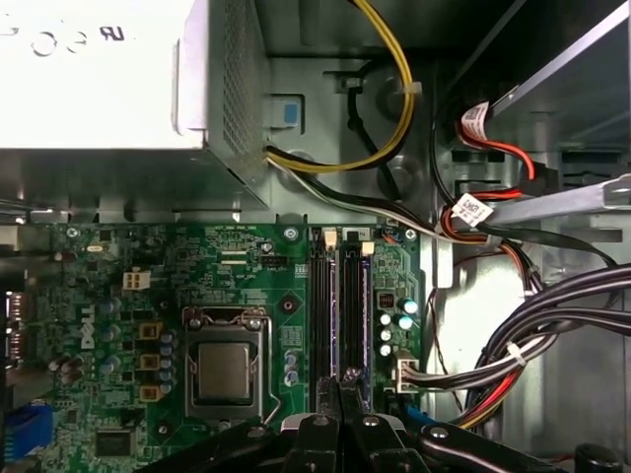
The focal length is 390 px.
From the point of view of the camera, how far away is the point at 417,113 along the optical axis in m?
0.250

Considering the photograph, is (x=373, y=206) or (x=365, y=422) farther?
(x=373, y=206)

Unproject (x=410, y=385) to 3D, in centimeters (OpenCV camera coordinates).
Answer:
(5.3, 7.8, 21.2)

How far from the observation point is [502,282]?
0.832ft

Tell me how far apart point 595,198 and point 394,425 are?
8.5cm

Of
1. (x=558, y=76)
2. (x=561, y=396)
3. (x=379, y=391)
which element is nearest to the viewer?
(x=558, y=76)

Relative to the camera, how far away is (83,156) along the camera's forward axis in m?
0.104

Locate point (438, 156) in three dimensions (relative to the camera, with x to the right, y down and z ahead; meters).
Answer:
(0.078, -0.054, 0.245)

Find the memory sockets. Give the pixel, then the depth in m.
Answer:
(337, 297), 0.231 m

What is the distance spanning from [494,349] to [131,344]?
0.670ft

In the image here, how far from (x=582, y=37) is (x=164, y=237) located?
21.9cm

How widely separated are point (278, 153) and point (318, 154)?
3.6 cm

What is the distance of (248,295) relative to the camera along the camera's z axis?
9.32 inches

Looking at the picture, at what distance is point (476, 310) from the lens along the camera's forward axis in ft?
0.829

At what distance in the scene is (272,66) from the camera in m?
0.251

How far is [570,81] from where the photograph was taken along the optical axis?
142 millimetres

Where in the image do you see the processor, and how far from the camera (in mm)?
(224,372), 229 mm

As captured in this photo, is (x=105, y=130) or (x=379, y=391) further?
(x=379, y=391)

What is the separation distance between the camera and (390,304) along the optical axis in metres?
0.229
